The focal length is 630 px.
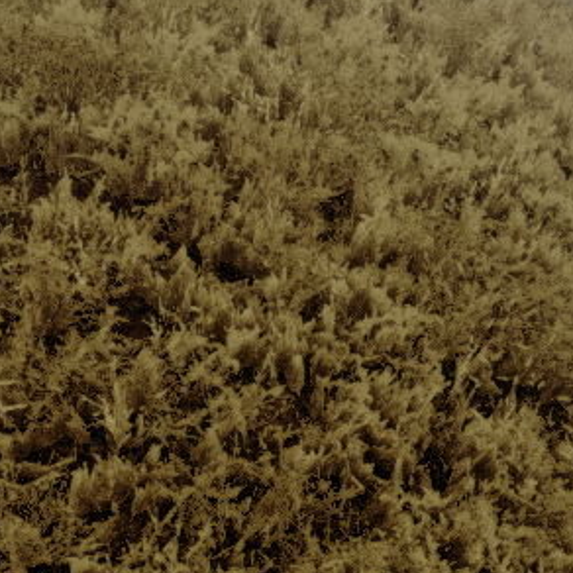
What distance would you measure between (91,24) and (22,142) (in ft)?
3.28

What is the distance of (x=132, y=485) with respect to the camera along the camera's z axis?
2916 millimetres

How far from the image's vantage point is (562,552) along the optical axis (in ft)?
9.83

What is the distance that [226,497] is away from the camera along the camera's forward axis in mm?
2857

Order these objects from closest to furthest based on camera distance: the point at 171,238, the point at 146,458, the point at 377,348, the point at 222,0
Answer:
1. the point at 146,458
2. the point at 377,348
3. the point at 171,238
4. the point at 222,0

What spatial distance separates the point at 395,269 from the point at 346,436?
1093 millimetres

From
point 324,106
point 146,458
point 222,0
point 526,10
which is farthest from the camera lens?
point 526,10

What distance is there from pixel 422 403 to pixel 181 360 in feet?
4.08

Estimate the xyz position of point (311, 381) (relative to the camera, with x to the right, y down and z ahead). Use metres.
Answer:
(0.16, 0.50, 3.38)

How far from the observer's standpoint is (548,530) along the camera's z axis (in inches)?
114

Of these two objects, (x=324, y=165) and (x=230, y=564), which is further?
(x=324, y=165)

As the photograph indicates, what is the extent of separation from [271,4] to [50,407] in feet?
12.9

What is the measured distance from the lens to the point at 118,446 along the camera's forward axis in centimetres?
285

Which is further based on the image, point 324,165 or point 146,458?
point 324,165

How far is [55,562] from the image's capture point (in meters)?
2.78

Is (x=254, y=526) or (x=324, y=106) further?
(x=324, y=106)

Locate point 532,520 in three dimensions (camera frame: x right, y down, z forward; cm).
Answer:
(127, 119, 308)

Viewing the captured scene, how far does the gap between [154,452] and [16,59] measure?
2381 mm

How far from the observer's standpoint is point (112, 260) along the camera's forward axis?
3407 millimetres

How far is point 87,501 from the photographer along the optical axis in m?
2.88

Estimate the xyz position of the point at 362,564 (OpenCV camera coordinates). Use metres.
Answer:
(0.34, 1.17, 2.70)

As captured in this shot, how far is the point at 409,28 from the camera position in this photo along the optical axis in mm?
5852

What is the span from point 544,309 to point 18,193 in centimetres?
315
